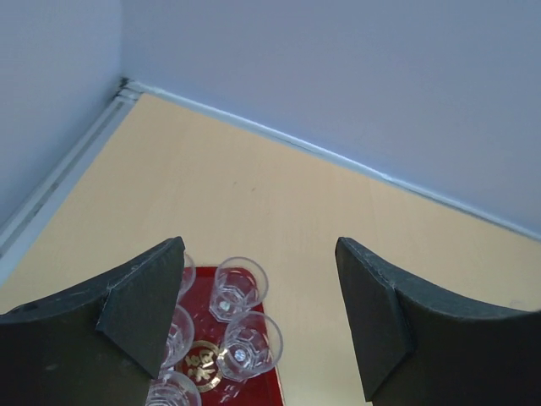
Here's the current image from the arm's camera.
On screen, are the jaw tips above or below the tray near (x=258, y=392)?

above

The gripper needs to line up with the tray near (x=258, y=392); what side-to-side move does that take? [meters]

left by 0.011

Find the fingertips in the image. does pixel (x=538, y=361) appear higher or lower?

lower

